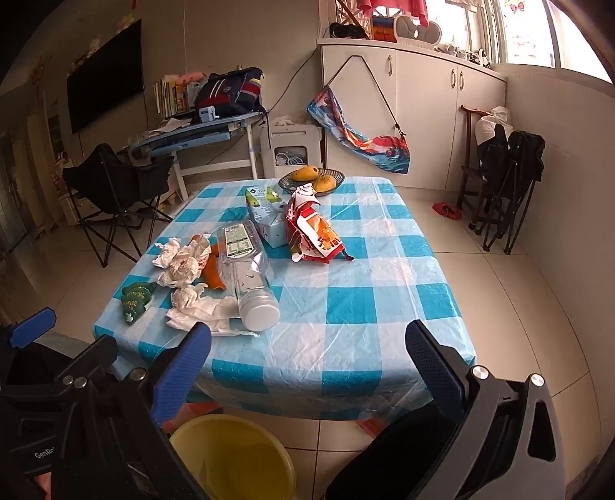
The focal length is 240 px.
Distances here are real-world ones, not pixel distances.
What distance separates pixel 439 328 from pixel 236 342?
8.40 inches

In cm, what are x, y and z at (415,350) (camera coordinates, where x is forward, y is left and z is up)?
(9.5, -5.0, -4.2)

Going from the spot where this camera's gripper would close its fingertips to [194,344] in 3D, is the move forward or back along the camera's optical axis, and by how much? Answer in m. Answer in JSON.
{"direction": "back", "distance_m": 0.041}

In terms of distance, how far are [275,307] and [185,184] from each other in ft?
5.896

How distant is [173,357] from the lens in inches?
2.91

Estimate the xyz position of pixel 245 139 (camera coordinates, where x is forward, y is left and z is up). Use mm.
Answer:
(1411, 421, 799)

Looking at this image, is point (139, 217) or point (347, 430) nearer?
point (347, 430)

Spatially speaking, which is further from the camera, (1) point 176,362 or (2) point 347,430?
(2) point 347,430

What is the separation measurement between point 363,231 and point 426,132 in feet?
3.853

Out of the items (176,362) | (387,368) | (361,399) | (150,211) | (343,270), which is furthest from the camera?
(150,211)

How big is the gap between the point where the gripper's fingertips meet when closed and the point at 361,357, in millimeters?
107

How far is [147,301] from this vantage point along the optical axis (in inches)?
10.14

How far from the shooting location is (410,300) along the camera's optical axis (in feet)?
0.832

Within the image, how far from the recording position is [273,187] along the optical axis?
0.547m

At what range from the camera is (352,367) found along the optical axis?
0.647 feet

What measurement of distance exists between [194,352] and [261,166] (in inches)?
57.84

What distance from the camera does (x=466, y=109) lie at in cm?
94.4

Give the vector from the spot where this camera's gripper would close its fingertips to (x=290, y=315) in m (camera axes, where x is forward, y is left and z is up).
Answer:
(0.125, 0.020, -0.027)

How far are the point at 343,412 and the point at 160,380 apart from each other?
10.54 inches

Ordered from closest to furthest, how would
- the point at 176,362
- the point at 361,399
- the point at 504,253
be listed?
the point at 176,362 < the point at 361,399 < the point at 504,253

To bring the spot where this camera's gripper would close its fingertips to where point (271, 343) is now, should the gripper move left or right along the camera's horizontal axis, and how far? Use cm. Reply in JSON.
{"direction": "left", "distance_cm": 3.7}

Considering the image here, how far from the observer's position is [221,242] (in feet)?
0.928

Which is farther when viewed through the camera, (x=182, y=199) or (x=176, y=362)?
(x=182, y=199)

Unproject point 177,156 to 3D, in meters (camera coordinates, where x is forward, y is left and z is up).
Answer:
(1.480, 0.985, 0.773)

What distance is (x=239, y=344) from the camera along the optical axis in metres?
0.224

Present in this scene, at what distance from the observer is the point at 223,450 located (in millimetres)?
369

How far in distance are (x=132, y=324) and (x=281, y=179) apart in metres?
0.440
